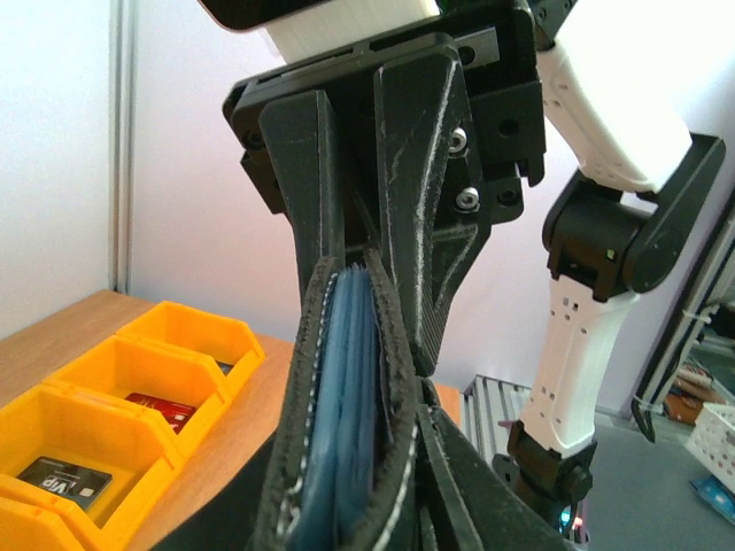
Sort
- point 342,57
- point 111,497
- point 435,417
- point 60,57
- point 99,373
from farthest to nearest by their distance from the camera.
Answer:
1. point 60,57
2. point 99,373
3. point 111,497
4. point 342,57
5. point 435,417

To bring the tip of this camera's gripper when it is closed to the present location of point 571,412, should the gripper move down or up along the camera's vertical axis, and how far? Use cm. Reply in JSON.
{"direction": "down", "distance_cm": 10.7}

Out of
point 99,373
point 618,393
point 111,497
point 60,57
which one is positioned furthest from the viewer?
point 618,393

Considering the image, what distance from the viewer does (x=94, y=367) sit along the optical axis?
1.857ft

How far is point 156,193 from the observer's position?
0.828m

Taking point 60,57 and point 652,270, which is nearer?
point 652,270

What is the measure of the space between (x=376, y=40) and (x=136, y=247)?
861mm

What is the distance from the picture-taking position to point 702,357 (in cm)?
110.9

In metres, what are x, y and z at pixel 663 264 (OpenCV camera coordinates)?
(0.243, -0.006, 0.362)

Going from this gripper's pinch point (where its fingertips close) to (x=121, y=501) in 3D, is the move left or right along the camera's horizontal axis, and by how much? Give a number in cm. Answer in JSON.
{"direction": "left", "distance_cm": 25.5}

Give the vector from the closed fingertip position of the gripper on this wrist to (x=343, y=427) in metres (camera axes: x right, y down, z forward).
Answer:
(-0.004, -0.010, -0.028)

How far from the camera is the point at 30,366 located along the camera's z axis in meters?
0.627

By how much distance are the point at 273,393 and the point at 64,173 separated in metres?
0.481

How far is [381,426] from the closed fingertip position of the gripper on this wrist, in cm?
2.8

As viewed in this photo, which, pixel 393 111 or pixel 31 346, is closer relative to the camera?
pixel 393 111

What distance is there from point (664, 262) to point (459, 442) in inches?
14.43

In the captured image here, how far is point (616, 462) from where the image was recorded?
2.268 ft

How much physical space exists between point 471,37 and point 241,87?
0.248 feet

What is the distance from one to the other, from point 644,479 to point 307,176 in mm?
779

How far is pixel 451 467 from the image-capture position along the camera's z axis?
6.6 cm

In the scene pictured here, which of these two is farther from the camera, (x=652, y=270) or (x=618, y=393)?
(x=618, y=393)

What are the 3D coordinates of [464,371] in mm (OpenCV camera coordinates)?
(190, 187, 847)

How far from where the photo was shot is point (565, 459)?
46.4cm

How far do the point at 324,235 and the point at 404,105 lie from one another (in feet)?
0.134

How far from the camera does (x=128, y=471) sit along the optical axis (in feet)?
1.635

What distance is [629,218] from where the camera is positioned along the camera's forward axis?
35.3 centimetres

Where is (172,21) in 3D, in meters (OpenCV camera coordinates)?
(-0.311, -0.409, 0.725)
